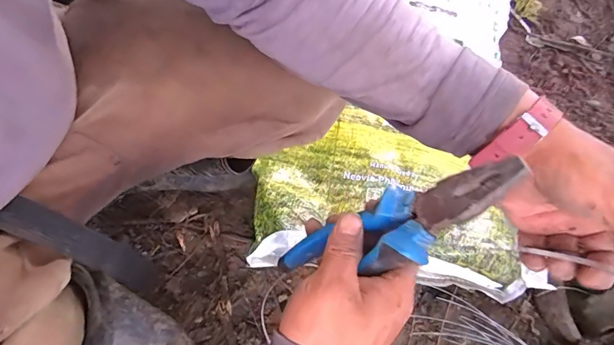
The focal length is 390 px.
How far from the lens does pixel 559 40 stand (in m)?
0.907

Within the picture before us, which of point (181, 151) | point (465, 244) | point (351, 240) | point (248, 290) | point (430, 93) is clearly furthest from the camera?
point (248, 290)

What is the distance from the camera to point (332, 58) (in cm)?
30.0

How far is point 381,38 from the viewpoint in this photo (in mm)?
291

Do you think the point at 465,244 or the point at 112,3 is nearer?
the point at 112,3

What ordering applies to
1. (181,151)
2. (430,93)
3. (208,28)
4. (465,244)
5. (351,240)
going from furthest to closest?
(465,244) > (181,151) > (208,28) > (430,93) > (351,240)

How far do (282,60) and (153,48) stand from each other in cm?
13.0

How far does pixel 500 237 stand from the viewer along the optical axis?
22.68 inches

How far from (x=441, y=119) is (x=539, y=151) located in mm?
68

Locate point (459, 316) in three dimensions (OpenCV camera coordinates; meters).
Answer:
(0.224, 0.211, 0.575)

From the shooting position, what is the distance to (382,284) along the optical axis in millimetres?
246

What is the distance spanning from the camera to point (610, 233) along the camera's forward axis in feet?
0.960

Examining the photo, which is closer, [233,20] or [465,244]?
[233,20]

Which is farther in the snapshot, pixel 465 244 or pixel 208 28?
pixel 465 244

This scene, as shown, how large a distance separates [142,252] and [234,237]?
0.480 ft

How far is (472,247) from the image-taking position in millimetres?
548

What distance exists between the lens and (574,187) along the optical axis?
0.842 ft

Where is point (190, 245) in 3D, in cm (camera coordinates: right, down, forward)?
(-19.2, 12.0, 64.6)

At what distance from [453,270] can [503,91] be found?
0.335 meters

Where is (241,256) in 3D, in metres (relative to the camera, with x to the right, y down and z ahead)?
(-0.108, 0.138, 0.643)

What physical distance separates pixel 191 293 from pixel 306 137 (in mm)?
325

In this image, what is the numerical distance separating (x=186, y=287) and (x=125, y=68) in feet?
1.195

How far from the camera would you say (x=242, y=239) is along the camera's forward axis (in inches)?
25.83
